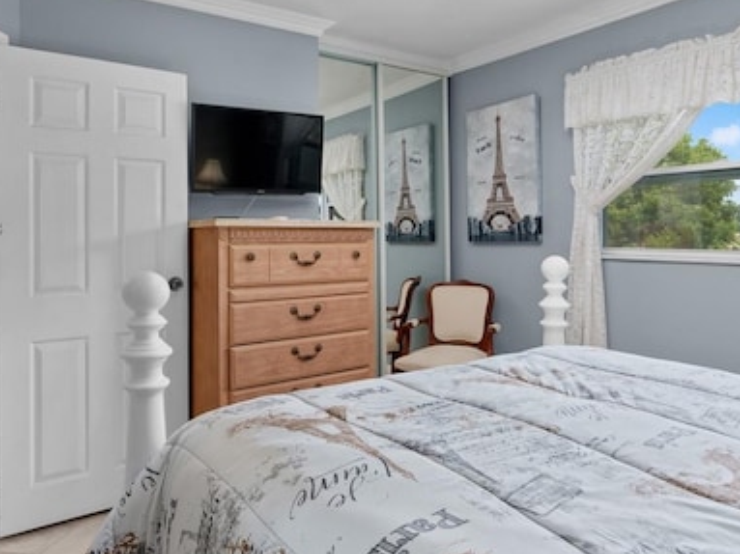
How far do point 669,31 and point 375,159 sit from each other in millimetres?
1991

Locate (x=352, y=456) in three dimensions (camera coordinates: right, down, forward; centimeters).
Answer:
(-3, 30, 102)

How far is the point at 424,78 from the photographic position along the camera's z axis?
4385 mm

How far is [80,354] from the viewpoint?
2642 mm

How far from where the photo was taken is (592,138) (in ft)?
11.2

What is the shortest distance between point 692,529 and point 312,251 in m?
2.28

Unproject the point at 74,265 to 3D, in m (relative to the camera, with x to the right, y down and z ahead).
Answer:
(-1.29, -0.06, 2.61)

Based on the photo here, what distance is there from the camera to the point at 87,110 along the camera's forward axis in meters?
2.58

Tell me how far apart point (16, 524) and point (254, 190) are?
71.4 inches

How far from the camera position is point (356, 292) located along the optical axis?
310 cm

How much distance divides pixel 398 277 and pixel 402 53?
5.32 feet

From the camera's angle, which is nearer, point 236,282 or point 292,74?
point 236,282

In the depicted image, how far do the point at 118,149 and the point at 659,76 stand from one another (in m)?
2.71

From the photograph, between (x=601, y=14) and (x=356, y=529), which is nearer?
(x=356, y=529)

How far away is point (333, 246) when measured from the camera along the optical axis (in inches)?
118

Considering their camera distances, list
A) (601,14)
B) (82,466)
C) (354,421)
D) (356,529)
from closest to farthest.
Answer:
(356,529) < (354,421) < (82,466) < (601,14)

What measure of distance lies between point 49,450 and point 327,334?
1.30 metres

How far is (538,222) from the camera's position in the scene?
150 inches

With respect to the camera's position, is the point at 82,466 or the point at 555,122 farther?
the point at 555,122

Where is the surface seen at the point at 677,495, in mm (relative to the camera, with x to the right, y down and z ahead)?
(453, 319, 902)

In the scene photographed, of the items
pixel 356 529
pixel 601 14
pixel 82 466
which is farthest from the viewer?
pixel 601 14

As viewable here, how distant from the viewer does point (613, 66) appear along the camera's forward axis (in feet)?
10.6

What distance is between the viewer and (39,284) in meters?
2.53
